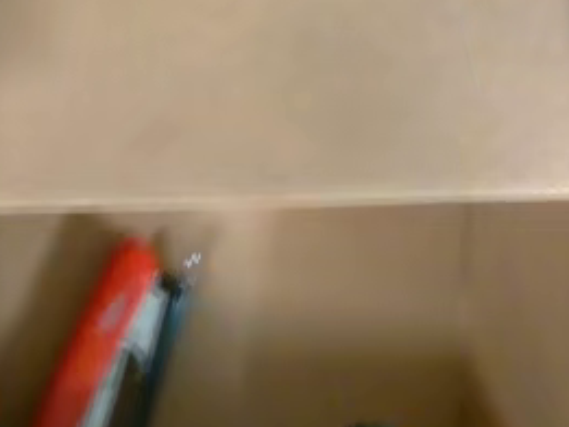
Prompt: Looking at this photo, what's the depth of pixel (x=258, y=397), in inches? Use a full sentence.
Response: Looking through the camera, pixel (x=258, y=397) is about 10.7 inches away.

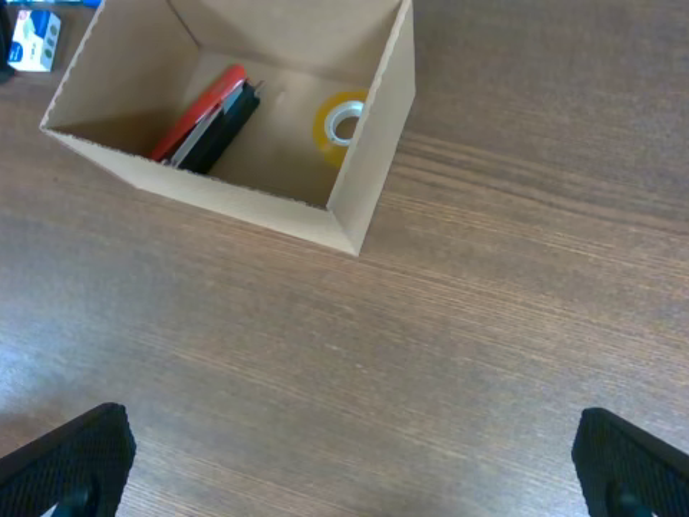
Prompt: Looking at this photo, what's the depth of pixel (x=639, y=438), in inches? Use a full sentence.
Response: Looking through the camera, pixel (x=639, y=438) is about 3.0 inches away.

